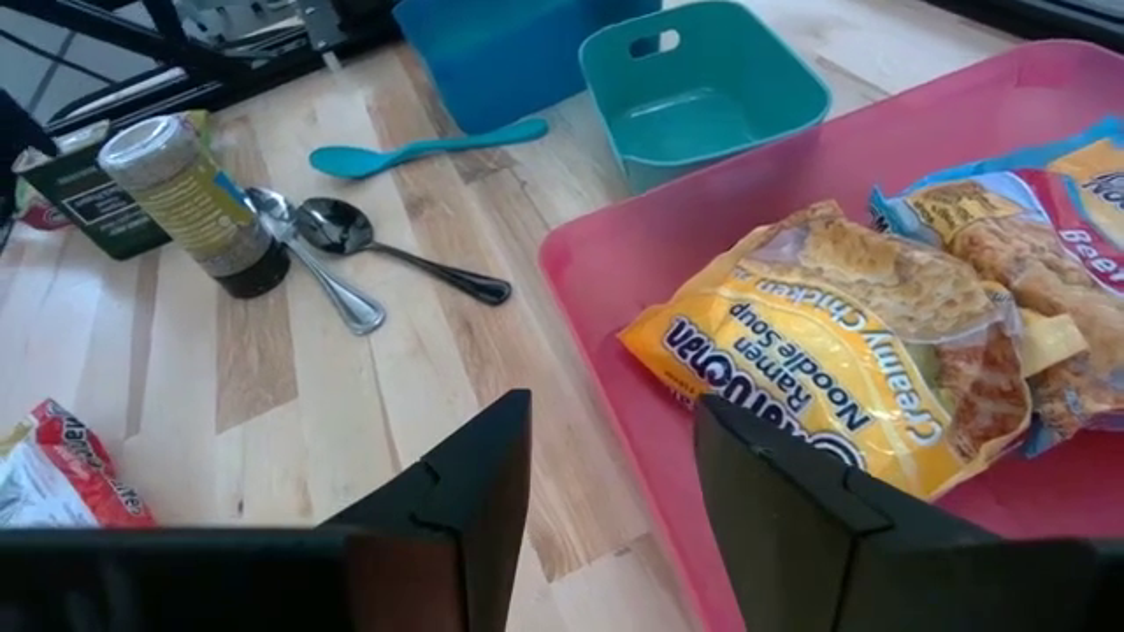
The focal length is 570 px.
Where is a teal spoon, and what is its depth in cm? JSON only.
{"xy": [353, 164], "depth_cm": 42.2}
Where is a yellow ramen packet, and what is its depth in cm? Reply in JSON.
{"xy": [845, 330], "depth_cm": 20.5}
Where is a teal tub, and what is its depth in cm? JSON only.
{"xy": [705, 99], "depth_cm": 38.5}
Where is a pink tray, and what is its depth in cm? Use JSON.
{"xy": [619, 257], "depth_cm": 25.7}
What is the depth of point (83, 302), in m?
0.399
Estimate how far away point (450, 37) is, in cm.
48.1
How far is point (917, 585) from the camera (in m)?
0.049
